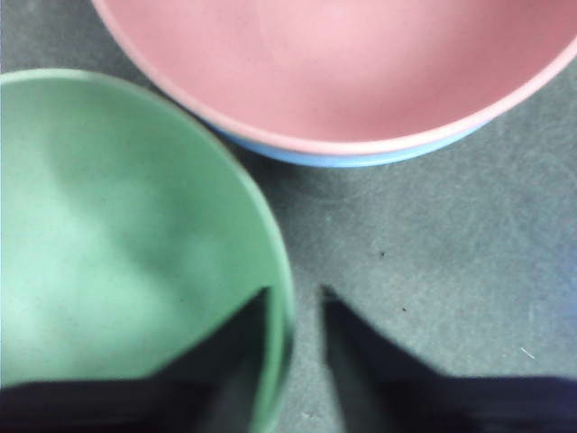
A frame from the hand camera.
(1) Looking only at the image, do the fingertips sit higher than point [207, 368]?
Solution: Yes.
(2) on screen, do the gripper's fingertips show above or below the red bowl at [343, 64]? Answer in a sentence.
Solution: In the 2D image, the gripper's fingertips are below the red bowl at [343, 64].
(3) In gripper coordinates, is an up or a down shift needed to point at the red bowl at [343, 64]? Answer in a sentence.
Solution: To aim directly at the red bowl at [343, 64], the end effector must shift, in its own frame, up.
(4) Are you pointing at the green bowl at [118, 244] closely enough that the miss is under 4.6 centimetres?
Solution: No.
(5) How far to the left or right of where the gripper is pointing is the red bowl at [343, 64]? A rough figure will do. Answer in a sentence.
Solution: The left-right offset of the red bowl at [343, 64] with respect to the end effector is 2 centimetres to the right.
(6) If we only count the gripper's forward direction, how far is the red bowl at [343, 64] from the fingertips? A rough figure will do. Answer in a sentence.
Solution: The gripper's remaining advance to be level with the red bowl at [343, 64] is 9 centimetres.
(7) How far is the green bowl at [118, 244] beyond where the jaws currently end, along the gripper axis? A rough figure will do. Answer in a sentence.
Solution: The axial distance from the jaws to the green bowl at [118, 244] is 8 centimetres.
